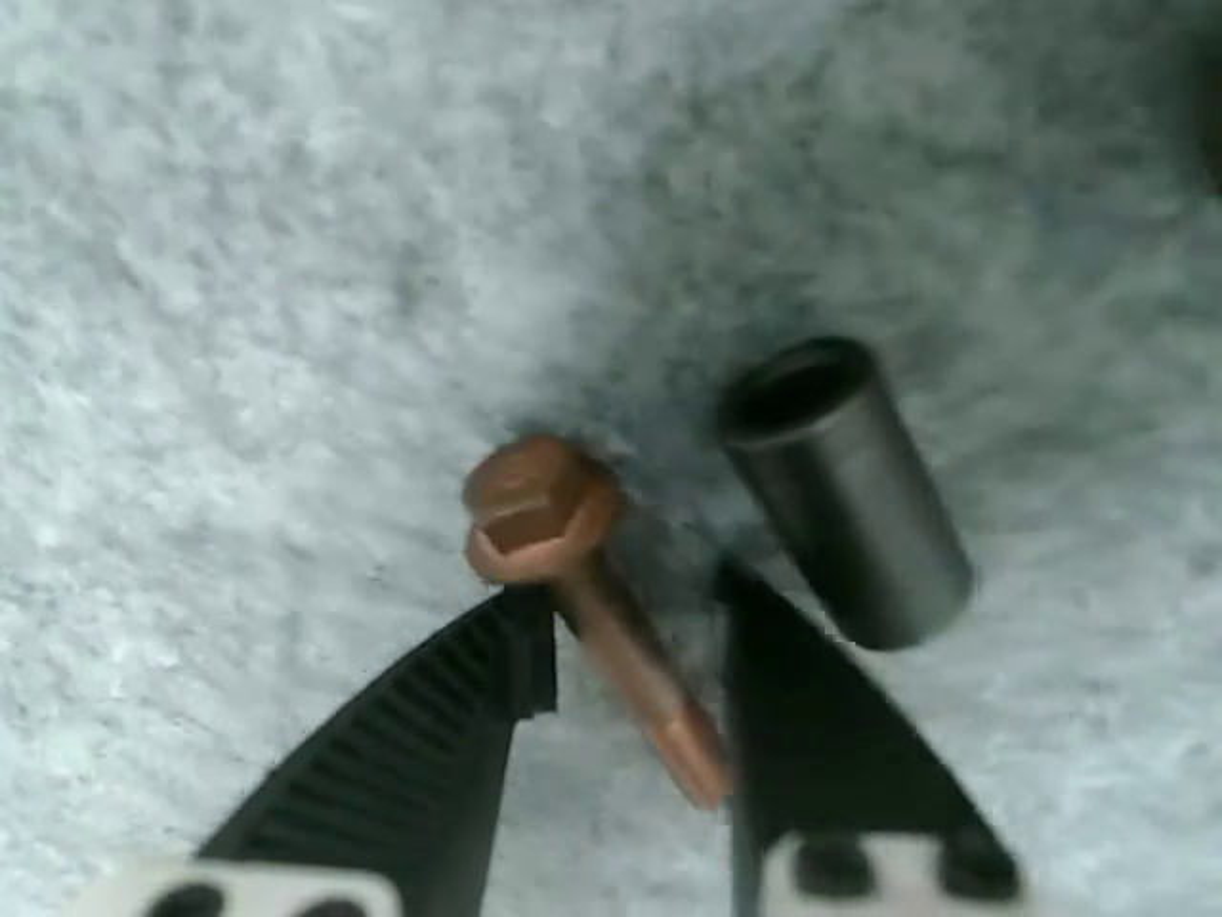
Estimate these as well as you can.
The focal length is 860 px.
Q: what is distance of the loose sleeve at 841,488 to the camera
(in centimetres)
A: 9.0 centimetres.
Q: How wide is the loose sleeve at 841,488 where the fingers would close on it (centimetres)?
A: 1.7 centimetres.
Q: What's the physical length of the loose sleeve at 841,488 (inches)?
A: 1.4 inches.
